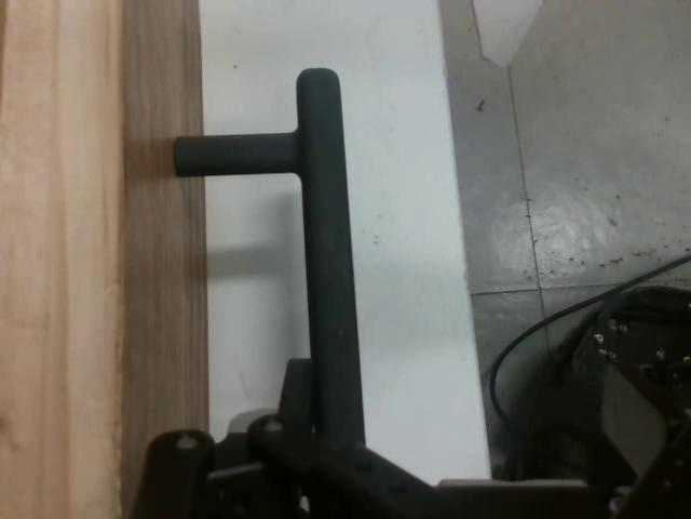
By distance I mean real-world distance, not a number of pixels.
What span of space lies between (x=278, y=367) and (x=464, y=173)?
0.723 metres

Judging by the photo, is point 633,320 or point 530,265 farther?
point 530,265

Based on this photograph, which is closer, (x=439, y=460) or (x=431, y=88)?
(x=439, y=460)

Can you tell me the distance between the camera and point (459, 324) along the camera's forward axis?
10.89 inches

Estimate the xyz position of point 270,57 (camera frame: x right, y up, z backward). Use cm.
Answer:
(-3.5, 9.4, -30.5)

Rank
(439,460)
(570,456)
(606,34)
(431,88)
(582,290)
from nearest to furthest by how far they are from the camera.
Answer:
(439,460)
(431,88)
(570,456)
(582,290)
(606,34)

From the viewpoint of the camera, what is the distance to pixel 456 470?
26.3cm

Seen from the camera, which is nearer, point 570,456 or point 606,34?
point 570,456

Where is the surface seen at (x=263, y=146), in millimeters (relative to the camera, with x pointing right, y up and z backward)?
(-25, 34, -196)

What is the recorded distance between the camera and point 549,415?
2.554 ft

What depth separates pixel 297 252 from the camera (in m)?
0.284

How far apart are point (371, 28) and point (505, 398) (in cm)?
66.6

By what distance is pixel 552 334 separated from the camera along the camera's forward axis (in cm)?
89.2

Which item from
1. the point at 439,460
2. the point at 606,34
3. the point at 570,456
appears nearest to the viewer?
the point at 439,460

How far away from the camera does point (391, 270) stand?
11.11 inches

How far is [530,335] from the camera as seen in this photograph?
0.891 metres

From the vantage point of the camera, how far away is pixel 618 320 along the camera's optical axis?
2.406 ft

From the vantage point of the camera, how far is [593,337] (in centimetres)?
72.2

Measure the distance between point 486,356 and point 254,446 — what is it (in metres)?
0.794

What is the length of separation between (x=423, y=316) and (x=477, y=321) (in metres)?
0.638

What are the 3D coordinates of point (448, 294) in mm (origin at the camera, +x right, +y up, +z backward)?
(44, -15, -280)

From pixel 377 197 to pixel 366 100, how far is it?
0.155ft

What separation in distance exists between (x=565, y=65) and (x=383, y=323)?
0.843 meters
